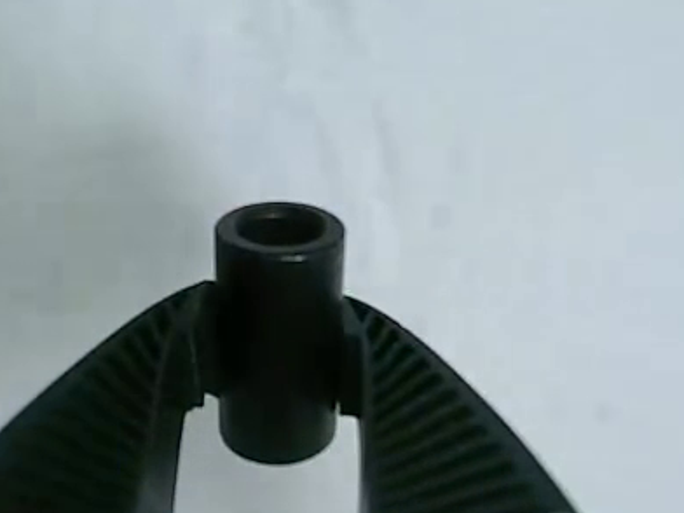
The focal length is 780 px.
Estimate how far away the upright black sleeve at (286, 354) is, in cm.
13.1
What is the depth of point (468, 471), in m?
0.09
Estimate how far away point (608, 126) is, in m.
0.16
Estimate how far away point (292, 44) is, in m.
0.16
